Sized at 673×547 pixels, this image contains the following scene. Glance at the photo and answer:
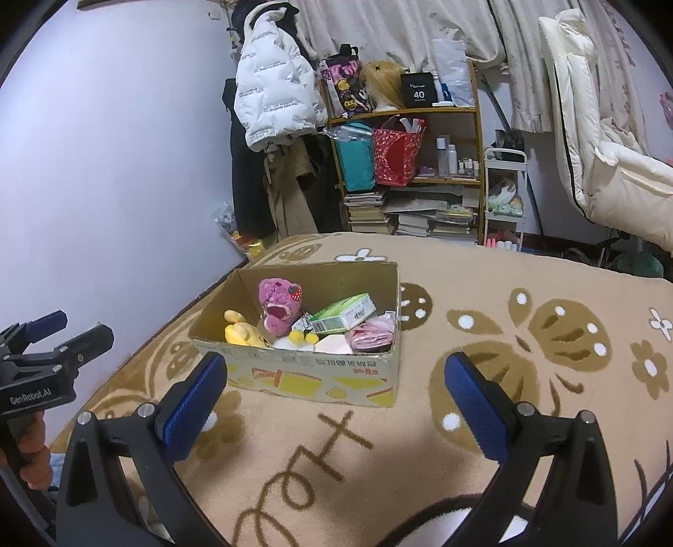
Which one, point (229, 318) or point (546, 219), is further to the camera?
point (546, 219)

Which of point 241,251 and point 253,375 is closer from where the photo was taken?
point 253,375

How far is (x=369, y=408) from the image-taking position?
28.4 centimetres

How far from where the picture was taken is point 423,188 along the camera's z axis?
1.136m

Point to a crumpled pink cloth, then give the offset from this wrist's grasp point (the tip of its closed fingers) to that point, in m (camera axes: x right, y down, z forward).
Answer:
(372, 336), offset (0.035, 0.021, 0.124)

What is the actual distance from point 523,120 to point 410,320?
1.135 metres

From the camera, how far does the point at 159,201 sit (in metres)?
1.006

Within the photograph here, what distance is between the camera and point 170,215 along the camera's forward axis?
1.075 metres

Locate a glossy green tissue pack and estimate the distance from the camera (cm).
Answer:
(345,314), 29.9 cm

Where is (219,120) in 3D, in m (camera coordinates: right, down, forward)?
(-0.657, -0.894, 1.157)

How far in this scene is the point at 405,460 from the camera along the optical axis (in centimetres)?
22.1

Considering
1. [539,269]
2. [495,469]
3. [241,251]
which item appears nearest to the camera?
[495,469]

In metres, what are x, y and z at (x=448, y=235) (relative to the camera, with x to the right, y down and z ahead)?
(0.553, -0.213, 1.184)

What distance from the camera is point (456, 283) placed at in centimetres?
43.6

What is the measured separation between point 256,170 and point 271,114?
0.339m

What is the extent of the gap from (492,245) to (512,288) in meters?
0.848

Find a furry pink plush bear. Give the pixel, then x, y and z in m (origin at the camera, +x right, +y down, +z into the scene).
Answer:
(279, 305), at (-0.069, 0.032, 0.311)

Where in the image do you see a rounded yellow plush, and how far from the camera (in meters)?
[242,332], 0.306 meters

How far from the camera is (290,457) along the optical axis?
244mm

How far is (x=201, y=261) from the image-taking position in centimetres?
127.6

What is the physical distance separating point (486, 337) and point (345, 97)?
3.700 ft
